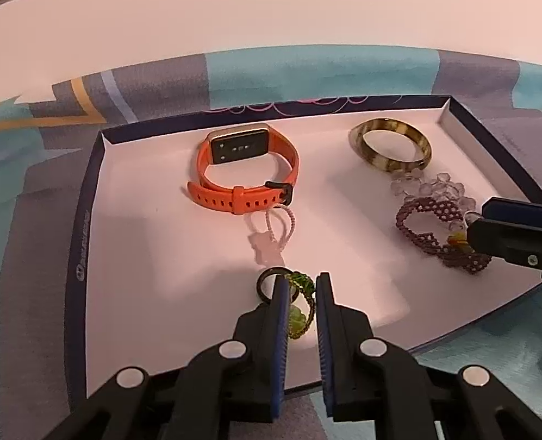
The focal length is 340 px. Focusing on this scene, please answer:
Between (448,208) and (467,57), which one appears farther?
(467,57)

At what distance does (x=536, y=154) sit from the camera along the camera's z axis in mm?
261

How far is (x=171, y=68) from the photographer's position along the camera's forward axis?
0.257 m

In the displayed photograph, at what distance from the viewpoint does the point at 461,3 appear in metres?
0.278

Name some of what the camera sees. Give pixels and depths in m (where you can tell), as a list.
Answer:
- black ring (265, 282)
- horn-patterned bangle (390, 144)
- green beaded ring (301, 283)
- white tray (167, 261): 0.179 m
- orange watch band (243, 175)

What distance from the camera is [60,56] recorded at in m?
0.227

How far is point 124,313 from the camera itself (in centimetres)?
15.7

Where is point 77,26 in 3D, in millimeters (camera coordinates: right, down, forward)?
(-170, -159, 214)

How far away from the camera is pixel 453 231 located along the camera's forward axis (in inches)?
7.48

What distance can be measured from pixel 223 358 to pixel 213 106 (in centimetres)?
25.4

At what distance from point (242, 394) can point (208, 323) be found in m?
0.090

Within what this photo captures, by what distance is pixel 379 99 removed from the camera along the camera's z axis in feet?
0.817

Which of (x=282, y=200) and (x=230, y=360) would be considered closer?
(x=230, y=360)

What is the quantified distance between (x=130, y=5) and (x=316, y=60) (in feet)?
0.582

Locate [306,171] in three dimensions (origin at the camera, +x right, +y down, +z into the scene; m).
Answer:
(0.024, -0.033, 0.228)

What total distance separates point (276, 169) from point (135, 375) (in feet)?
0.580

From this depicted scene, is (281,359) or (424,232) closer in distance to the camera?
(281,359)

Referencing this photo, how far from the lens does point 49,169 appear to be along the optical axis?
0.225m
